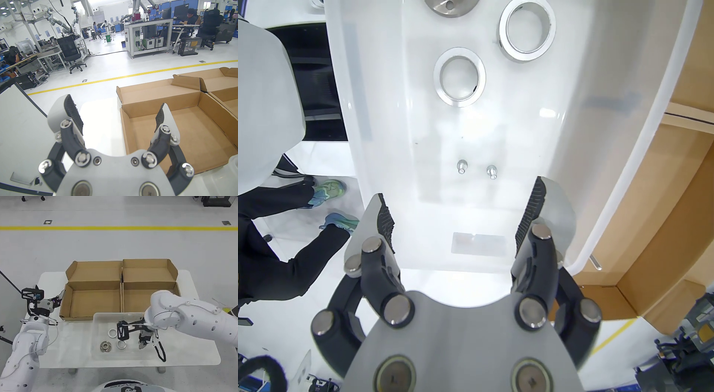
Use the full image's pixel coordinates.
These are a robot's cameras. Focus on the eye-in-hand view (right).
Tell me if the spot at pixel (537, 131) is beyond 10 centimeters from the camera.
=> yes
